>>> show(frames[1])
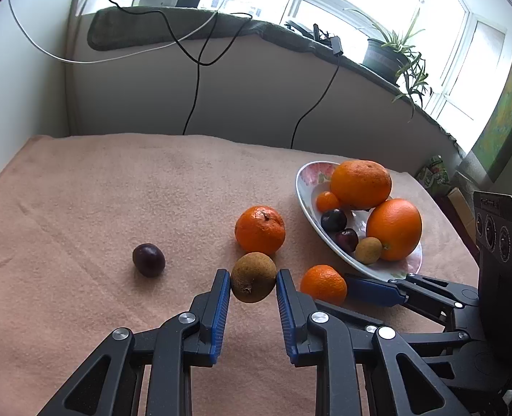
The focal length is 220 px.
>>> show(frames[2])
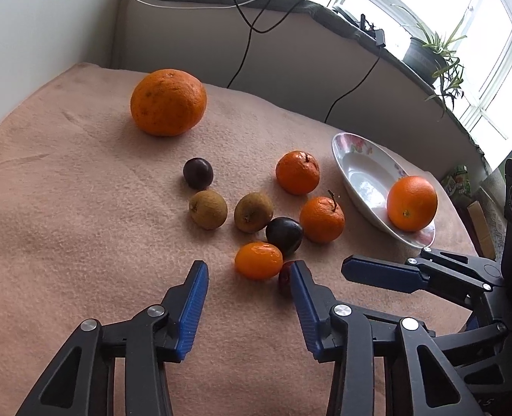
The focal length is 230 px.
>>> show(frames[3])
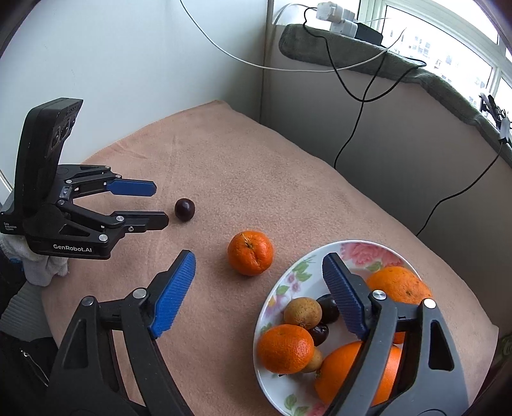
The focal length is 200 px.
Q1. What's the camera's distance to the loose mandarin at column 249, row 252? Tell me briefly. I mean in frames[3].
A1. Somewhere near 16.1 cm.

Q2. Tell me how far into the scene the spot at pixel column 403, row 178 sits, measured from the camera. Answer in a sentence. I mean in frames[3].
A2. It's roughly 30.0 cm from the lens.

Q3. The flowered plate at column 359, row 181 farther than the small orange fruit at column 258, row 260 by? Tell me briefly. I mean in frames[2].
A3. Around 13.8 cm, I think.

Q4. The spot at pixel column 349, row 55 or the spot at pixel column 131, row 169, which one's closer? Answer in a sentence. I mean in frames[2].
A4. The spot at pixel column 131, row 169 is in front.

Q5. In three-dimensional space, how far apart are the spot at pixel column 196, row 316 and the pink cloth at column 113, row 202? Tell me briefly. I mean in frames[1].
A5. ~15.1 cm

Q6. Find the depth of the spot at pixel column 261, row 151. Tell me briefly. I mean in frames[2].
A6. Somewhere near 23.5 cm.

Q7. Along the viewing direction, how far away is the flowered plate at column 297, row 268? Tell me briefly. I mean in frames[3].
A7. 15.2 cm, roughly.

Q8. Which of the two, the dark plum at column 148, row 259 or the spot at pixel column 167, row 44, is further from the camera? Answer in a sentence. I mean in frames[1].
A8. That's the spot at pixel column 167, row 44.

